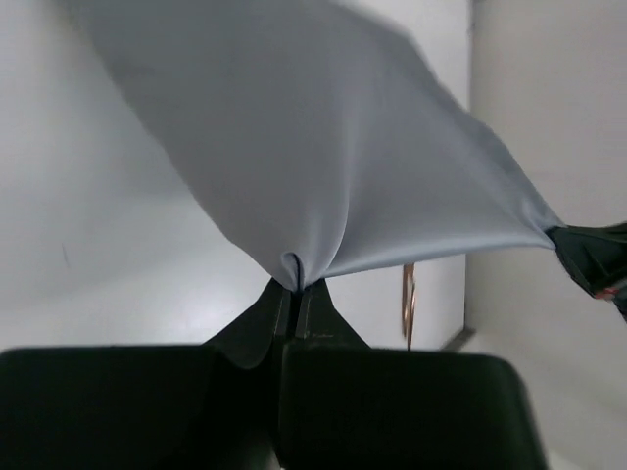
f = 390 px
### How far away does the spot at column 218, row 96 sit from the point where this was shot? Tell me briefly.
Estimated at 282 mm.

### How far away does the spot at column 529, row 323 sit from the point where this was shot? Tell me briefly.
Approximately 844 mm.

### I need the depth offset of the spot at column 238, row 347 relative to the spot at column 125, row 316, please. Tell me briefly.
Approximately -256 mm.

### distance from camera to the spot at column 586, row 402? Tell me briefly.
803 mm from the camera.

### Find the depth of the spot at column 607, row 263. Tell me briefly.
That's 432 mm.

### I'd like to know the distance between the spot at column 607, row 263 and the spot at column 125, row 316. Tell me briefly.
approx 509 mm

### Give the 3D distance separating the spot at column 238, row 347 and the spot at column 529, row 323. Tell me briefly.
I'd say 926 mm.

